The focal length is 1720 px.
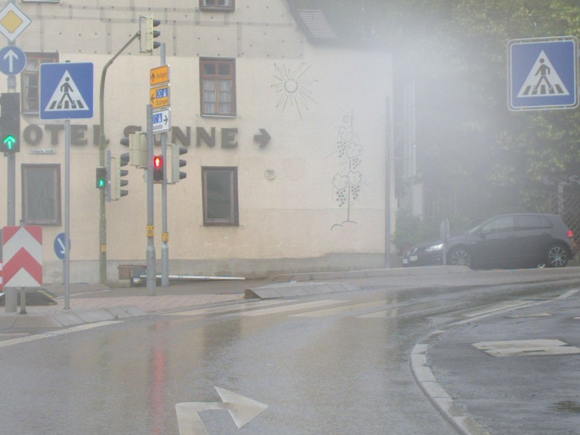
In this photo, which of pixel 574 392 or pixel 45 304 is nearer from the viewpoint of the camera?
pixel 574 392

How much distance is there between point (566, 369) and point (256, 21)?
35.0 meters

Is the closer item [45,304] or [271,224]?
[45,304]

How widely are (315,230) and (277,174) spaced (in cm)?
192

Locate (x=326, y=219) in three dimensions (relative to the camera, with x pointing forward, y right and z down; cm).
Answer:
(4890, 102, 6)

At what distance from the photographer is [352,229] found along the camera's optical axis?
49.2 m

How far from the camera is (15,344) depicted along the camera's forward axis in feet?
58.5

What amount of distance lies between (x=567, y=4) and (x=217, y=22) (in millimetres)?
10941

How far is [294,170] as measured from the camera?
4870 cm

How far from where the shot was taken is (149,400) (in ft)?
70.5

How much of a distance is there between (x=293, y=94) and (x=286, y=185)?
8.45ft

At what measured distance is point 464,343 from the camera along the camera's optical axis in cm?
1695

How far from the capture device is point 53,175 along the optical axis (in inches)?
1833

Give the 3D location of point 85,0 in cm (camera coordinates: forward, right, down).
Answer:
(4703, -561, -591)

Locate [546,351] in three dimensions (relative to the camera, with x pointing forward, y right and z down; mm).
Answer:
(15793, 2332, 1212)

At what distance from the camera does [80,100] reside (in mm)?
22322

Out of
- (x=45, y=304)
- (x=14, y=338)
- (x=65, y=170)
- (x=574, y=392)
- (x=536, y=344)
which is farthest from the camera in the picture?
(x=65, y=170)

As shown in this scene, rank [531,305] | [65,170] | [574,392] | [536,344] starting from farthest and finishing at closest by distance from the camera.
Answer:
1. [65,170]
2. [531,305]
3. [536,344]
4. [574,392]

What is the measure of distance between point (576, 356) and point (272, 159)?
33.6m

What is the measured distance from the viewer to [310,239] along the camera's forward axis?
48710mm

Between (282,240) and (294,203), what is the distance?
110 centimetres

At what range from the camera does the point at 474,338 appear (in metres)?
18.0

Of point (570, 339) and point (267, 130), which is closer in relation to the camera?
point (570, 339)
